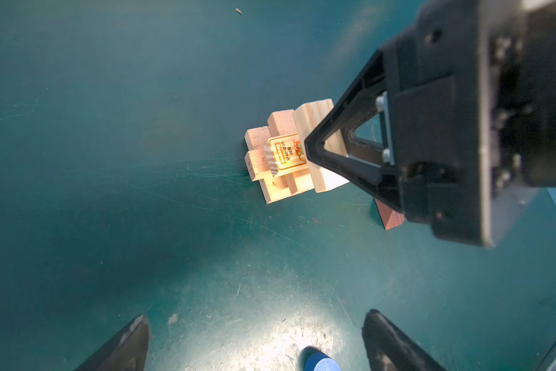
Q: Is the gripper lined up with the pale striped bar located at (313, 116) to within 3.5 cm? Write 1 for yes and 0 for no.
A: 0
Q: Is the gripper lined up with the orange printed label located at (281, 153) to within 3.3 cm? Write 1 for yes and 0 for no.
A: 0
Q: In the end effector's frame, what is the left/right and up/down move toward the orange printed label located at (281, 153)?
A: It's 2.4 cm right and 4.0 cm up.
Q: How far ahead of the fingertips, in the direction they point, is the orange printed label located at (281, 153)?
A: Roughly 11.0 cm ahead of the tips.
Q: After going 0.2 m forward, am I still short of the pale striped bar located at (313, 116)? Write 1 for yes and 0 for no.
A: 0
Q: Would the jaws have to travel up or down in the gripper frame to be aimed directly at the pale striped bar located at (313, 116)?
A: The gripper should go up.
